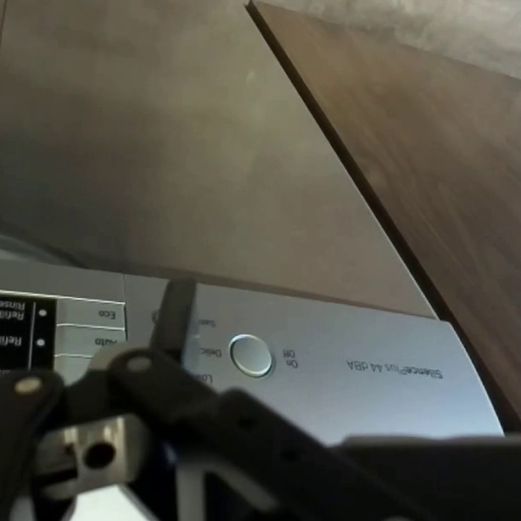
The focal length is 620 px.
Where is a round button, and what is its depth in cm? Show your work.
Location: (252, 358)
Opposite edges: (233, 337), (268, 372)
Size in pixels = √((268 − 233)² + (372 − 337)²) = 49 px
Physical size ≈ 2.3 cm
Distance from the camera = focal length × physical size ÷ size in pixels = 620 × 2.3 ÷ 49 = 29.1 cm
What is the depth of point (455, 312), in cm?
40.4
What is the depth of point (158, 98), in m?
0.504
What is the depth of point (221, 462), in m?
0.086
